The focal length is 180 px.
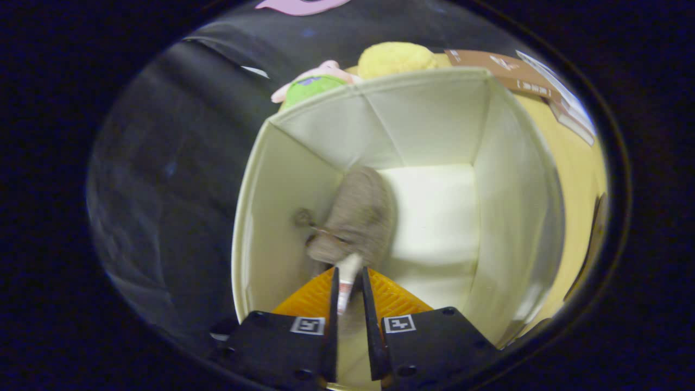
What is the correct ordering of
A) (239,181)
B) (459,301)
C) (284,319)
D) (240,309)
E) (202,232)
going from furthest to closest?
(239,181) → (202,232) → (459,301) → (240,309) → (284,319)

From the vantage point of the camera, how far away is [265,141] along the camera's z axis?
0.149 m

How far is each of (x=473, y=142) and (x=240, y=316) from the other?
30.1cm

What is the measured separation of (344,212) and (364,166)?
0.075 m

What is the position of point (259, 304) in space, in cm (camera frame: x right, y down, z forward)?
(-9.0, 11.4, 12.9)

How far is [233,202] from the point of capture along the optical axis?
1.765 feet

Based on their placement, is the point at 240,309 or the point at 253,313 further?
the point at 240,309

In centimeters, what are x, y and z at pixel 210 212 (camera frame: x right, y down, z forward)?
(-45.9, 3.7, 44.6)

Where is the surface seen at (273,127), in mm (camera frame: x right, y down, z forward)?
(-79, -87, 154)

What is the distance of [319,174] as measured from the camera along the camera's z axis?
21.7cm

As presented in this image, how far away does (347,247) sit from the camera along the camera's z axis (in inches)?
6.64

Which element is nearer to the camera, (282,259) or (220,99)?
(282,259)

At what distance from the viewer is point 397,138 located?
169mm

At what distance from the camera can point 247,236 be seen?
0.440ft

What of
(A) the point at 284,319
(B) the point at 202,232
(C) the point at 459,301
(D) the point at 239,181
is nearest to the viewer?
(A) the point at 284,319

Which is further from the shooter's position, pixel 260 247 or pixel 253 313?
pixel 260 247

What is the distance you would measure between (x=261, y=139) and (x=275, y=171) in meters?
0.038

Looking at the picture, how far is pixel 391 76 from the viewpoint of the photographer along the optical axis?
9.2cm

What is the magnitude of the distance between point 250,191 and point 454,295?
0.248 meters

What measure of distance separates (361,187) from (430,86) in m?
0.142

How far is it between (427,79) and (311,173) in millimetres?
166

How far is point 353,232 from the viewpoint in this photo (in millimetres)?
177

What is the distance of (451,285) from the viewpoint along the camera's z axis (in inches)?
6.34
